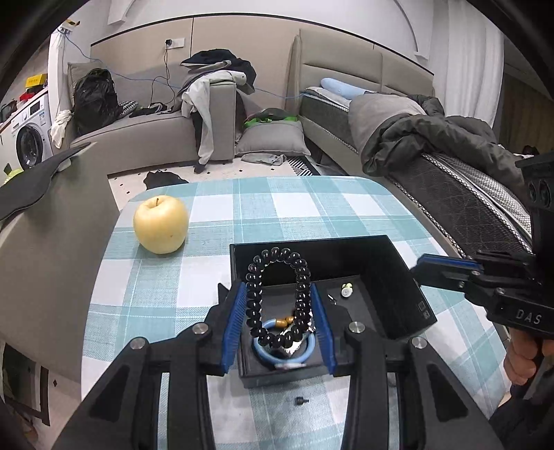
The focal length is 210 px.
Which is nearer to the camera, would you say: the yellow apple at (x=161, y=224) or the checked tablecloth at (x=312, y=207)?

the yellow apple

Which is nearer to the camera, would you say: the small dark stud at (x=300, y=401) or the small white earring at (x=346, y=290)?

the small dark stud

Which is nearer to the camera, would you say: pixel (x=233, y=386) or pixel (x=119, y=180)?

pixel (x=233, y=386)

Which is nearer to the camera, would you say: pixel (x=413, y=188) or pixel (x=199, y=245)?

pixel (x=199, y=245)

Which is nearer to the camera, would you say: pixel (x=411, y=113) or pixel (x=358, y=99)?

pixel (x=411, y=113)

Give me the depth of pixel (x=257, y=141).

approx. 128.9 cm

